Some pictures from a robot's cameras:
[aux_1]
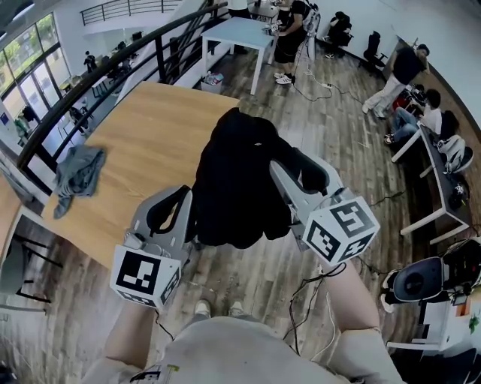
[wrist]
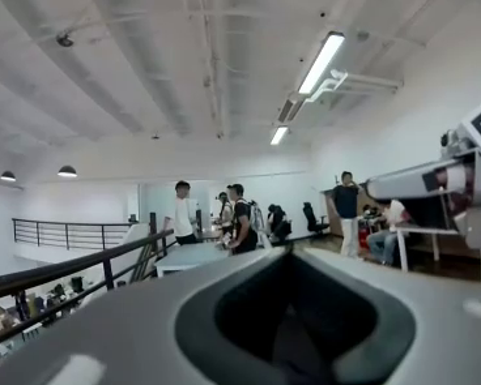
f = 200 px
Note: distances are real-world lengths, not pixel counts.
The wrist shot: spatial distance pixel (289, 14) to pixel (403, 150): 2.8m
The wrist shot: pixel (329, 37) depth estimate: 1.5m
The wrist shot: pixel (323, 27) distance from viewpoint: 1.7m
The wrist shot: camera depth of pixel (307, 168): 6.0m
